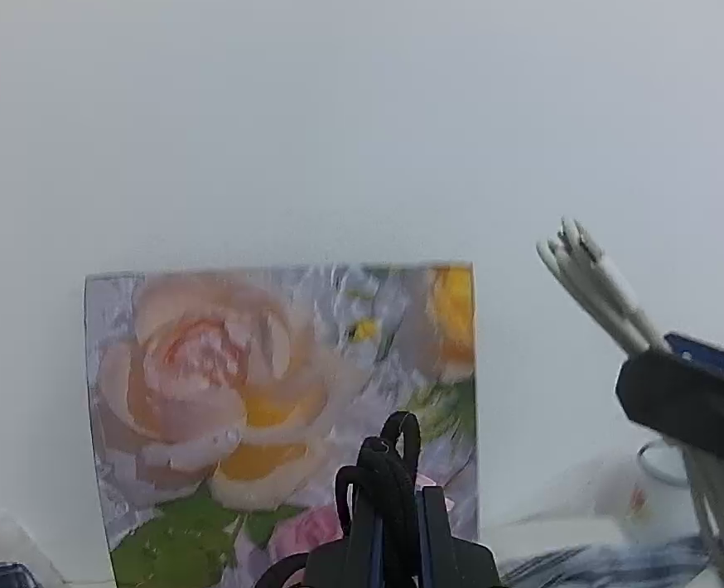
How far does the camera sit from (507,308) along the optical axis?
0.47 m

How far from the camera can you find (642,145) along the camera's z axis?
0.49 metres

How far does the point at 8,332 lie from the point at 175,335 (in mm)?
158

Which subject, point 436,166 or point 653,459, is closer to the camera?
point 436,166

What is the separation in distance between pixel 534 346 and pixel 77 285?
42.1 cm

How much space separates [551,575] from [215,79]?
1.659 feet

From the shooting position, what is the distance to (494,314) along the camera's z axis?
0.47 m

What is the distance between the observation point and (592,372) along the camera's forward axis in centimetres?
51.2

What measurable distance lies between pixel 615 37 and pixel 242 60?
39.0cm

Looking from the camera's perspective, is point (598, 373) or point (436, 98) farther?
point (598, 373)

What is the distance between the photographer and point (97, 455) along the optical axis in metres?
0.33

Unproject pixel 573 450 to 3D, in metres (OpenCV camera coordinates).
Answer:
(0.241, 0.174, 0.524)

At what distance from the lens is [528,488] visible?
0.51m

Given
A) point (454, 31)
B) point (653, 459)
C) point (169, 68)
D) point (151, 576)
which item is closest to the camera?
point (151, 576)

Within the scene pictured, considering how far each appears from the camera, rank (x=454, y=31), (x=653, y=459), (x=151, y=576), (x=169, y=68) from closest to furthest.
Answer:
1. (x=151, y=576)
2. (x=169, y=68)
3. (x=454, y=31)
4. (x=653, y=459)

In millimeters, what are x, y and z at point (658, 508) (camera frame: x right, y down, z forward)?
(306, 214, 427)

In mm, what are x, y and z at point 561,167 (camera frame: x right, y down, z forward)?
(191, -129, 462)

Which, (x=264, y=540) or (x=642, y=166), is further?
(x=642, y=166)

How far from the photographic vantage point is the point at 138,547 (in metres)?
0.32

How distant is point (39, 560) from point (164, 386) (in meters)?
0.25

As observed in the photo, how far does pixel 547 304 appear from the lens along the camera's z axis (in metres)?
0.48

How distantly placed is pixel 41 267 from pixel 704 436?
42.4 centimetres

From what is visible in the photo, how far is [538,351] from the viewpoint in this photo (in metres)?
0.49
